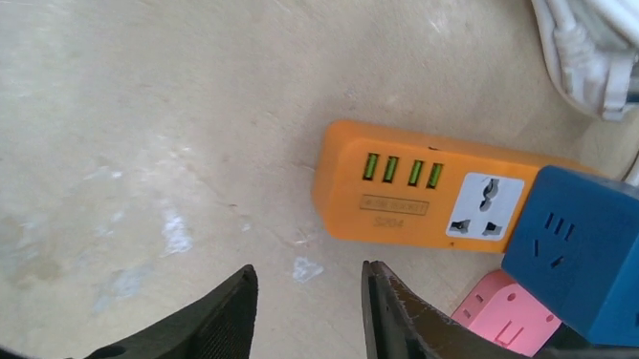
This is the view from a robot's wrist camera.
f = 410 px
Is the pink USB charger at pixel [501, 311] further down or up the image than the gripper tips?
down
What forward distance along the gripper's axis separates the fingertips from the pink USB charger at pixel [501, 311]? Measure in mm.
roughly 36 millimeters
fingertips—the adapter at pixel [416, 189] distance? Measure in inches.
roughly 2.6 inches
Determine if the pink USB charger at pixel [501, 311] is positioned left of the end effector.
no
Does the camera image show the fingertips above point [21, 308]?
yes
